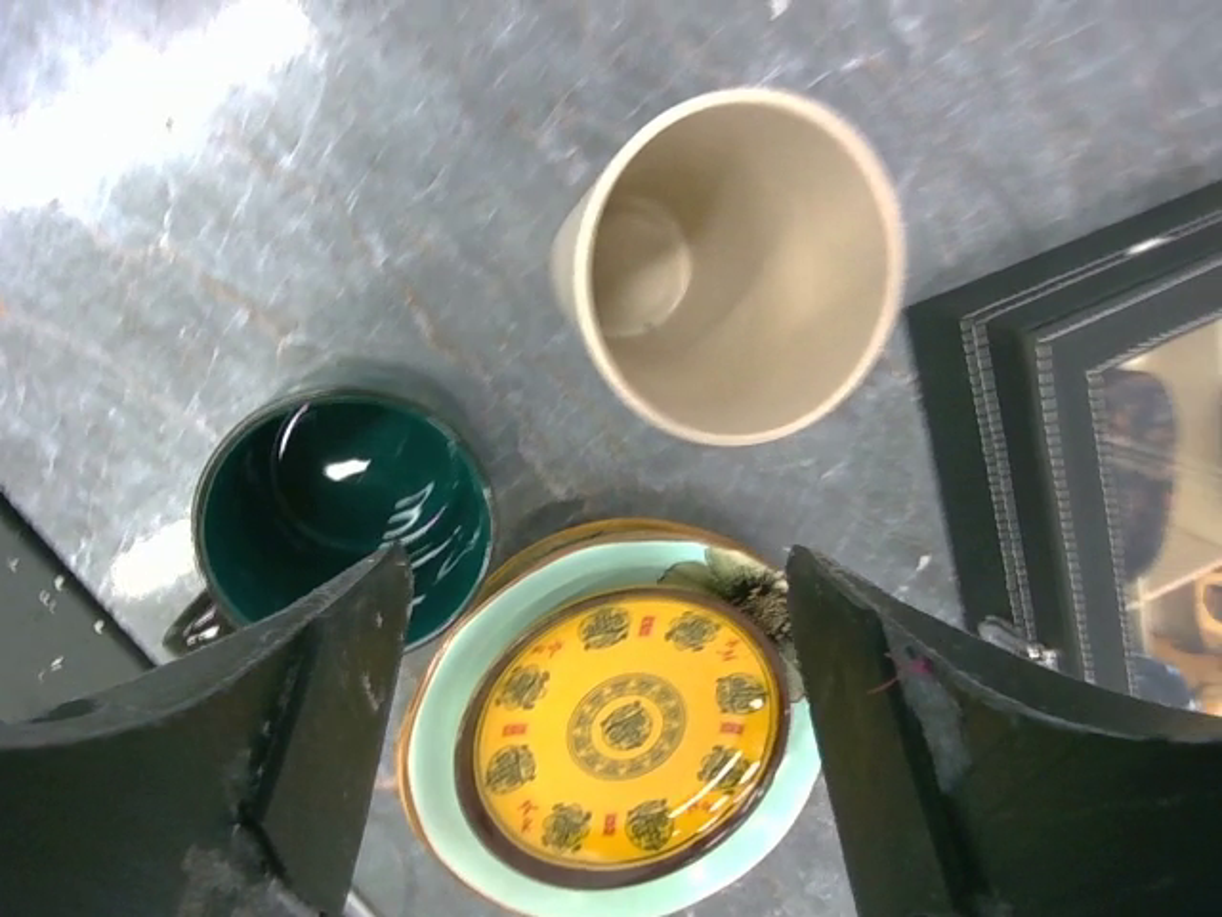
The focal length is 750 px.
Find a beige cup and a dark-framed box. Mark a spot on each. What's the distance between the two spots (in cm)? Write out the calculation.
Beige cup: at (728, 266), depth ≈ 28.1 cm
Dark-framed box: at (1072, 367), depth ≈ 27.8 cm
Gap in the image plane ≈ 13.4 cm
Depth gap = 28.1 - 27.8 = 0.3 cm
Distance = sqrt(gap in the image plane^2 + depth gap^2) = sqrt(13.4^2 + 0.3^2) = 13.4 cm
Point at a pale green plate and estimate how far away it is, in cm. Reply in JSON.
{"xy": [587, 572], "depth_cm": 30.4}
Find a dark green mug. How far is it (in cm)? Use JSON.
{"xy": [340, 469], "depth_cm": 29.5}
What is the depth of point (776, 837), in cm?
35.9
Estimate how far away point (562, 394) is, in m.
0.315
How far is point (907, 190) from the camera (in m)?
0.327
